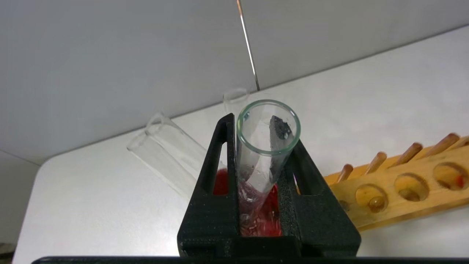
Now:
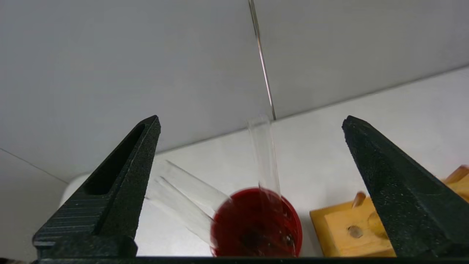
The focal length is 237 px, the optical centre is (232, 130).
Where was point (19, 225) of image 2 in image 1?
out of view
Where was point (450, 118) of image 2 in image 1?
[438, 85]
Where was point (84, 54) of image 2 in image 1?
[30, 17]
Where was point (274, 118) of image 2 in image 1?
[258, 89]
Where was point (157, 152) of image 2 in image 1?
[134, 129]
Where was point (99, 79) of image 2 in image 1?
[55, 48]
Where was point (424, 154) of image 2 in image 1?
[411, 123]
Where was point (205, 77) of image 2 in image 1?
[180, 44]
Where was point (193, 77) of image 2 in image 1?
[166, 44]
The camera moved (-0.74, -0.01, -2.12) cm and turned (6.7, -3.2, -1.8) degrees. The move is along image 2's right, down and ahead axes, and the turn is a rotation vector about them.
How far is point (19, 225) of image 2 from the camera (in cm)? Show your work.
Match in image 1: out of view, so can't triangulate
Depth ≈ 54.5 cm
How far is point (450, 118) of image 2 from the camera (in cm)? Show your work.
Match in image 1: (438, 85)
Lens distortion: small
With the camera's turn undone = (438, 85) rotated by (-6.7, 3.2, 1.8) degrees = (460, 119)
Parallax in x = 460 − 450 = 10 px
Pixels from centre = 460 − 232 = 228 px
Depth = (focal length × move right − pixels from centre × move ahead) / parallax = (237 × (-0.74) − 228 × (-2.12)) / 10 = (-175.38 − (-483.36)) / 10 = 307.98 / 10 = 30.8 cm
